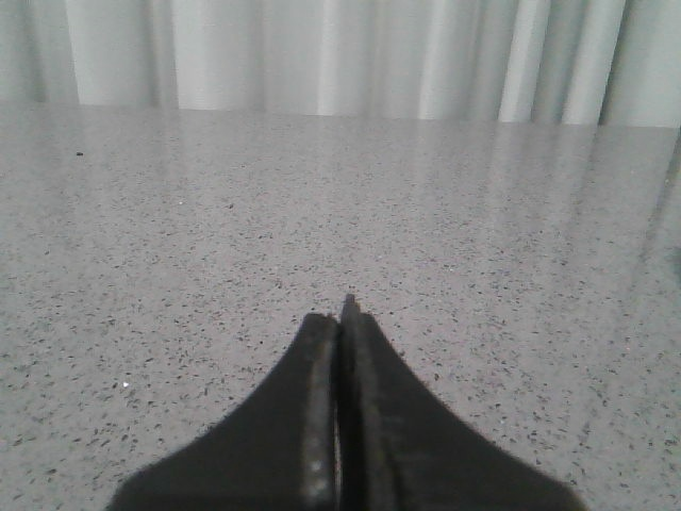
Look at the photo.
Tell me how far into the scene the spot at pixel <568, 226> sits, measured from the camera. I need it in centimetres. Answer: approx. 38.5 centimetres
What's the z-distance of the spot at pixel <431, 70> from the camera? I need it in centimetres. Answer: approx. 66.8 centimetres
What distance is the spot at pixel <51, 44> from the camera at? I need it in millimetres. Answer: approx. 674 millimetres
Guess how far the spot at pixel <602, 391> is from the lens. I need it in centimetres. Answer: approx. 22.5 centimetres
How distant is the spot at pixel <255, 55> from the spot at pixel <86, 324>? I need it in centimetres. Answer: approx. 50.1 centimetres
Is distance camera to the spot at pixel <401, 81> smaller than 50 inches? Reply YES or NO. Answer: YES
